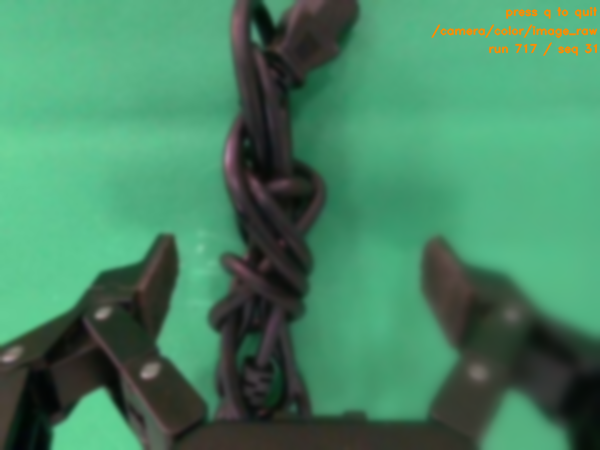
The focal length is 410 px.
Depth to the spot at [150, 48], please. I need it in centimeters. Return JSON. {"estimate_cm": 17.2}
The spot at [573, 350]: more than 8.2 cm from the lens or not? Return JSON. {"estimate": true}
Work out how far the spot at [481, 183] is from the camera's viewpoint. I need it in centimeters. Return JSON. {"estimate_cm": 18.5}
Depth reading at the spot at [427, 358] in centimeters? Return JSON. {"estimate_cm": 19.8}
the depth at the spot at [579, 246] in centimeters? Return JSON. {"estimate_cm": 19.1}
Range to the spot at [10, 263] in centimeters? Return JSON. {"estimate_cm": 18.7}
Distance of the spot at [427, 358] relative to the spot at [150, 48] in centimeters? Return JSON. {"estimate_cm": 19.0}
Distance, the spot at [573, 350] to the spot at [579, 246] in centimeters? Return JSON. {"estimate_cm": 10.7}
